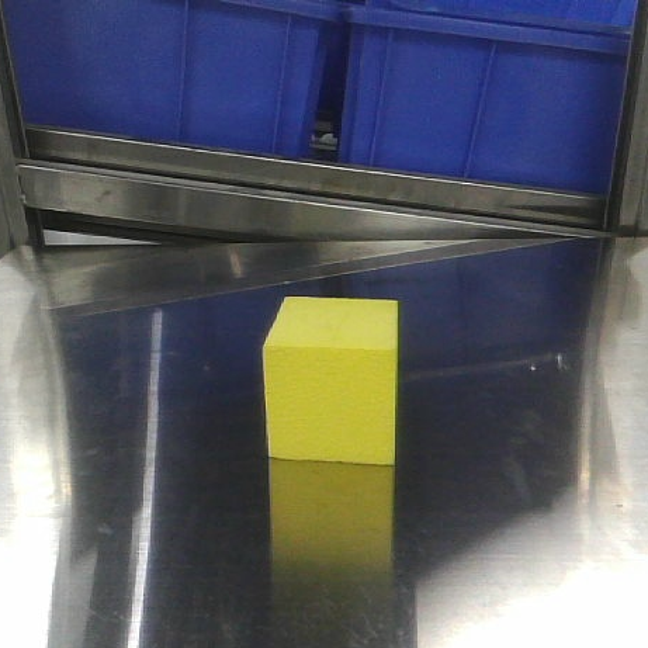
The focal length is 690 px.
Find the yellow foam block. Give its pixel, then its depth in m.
(331, 363), 0.307 m
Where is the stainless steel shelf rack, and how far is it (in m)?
(142, 256), 0.680 m
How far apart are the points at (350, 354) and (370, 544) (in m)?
0.101
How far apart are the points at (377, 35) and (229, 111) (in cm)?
17.0
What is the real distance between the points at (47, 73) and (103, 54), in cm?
6.4
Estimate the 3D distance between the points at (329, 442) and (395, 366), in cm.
5.0
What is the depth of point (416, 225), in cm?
67.4
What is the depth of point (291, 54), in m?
0.700
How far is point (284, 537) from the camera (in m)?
0.344
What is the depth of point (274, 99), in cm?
71.7
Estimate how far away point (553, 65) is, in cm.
68.3
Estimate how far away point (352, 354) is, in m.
0.306
